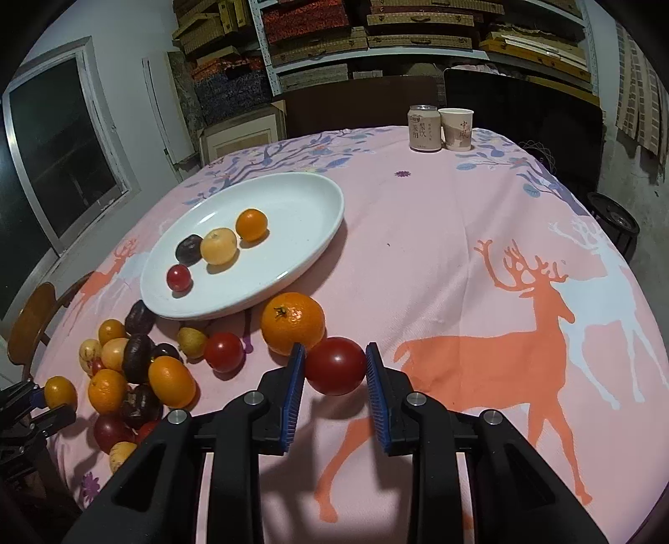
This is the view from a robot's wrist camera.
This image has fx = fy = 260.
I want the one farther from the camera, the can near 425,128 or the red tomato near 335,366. The can.
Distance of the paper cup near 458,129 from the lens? 38.5 centimetres.
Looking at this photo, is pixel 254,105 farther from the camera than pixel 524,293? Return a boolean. True
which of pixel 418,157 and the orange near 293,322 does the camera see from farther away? Pixel 418,157.
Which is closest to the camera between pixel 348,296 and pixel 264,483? Pixel 264,483.
